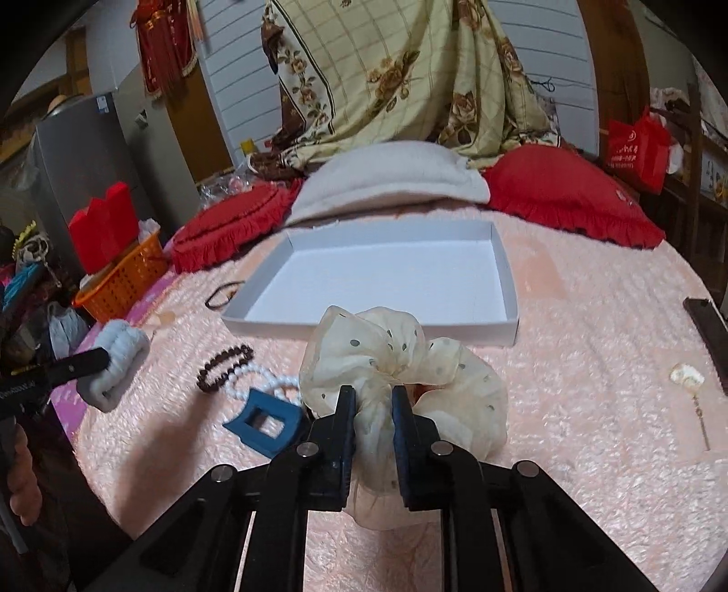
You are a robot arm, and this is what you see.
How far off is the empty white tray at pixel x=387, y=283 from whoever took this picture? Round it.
It's about 0.34 m away.
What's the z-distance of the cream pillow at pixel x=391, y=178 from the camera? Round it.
It's roughly 0.46 m from the lens.
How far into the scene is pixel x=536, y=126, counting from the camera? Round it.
0.69 m, roughly.
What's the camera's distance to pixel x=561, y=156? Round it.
Estimated at 0.39 m.
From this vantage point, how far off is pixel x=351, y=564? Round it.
The camera is 0.14 m from pixel x=351, y=564.
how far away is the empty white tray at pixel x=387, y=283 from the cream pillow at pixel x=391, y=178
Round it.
That's roughly 0.24 m.
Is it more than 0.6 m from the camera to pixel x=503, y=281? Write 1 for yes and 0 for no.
0
